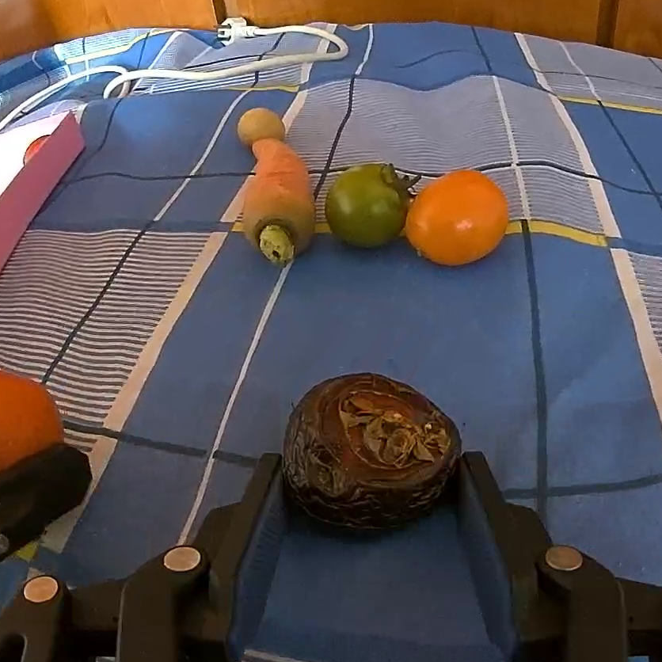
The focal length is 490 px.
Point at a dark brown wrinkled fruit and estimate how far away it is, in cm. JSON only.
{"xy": [370, 459], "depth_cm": 10.4}
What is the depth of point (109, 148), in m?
0.274
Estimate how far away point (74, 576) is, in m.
0.104
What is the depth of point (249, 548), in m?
0.081
